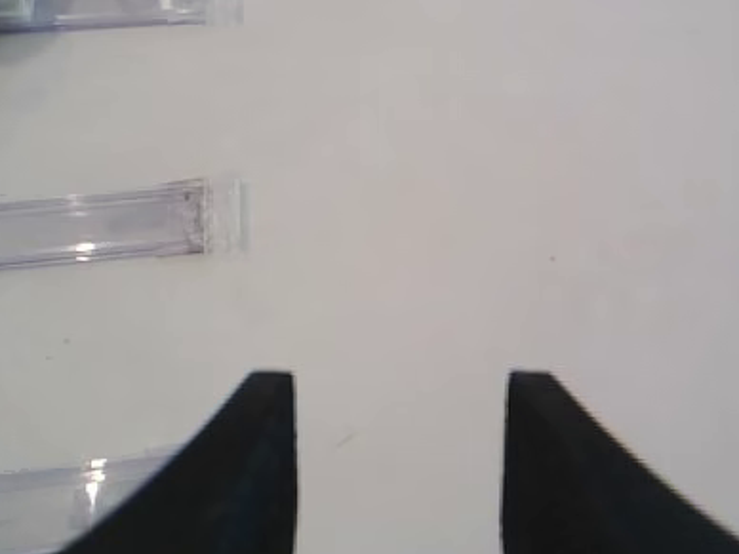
The distance from the camera to pixel column 435, row 265 is 391 mm.
The camera is separated from pixel column 534, row 343 by 368 mm.
Pixel column 75, row 242 sits 401 mm from the camera.
A straight line from pixel column 477, row 138 to pixel column 2, row 341 would be 222 mm long.
Pixel column 477, row 138 is at a depth of 433 mm.
Weighing pixel column 642, row 254 against pixel column 610, row 82 for camera distance, the nearer is pixel column 642, row 254.
From the viewpoint of this photo, pixel column 2, row 341 is 374 mm away.
